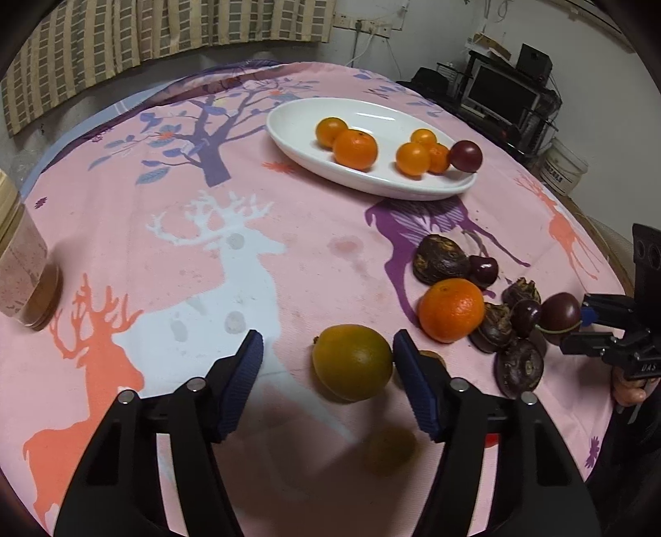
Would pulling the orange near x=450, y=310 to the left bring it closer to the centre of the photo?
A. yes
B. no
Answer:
A
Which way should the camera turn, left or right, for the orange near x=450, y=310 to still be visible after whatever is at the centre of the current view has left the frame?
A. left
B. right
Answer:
B
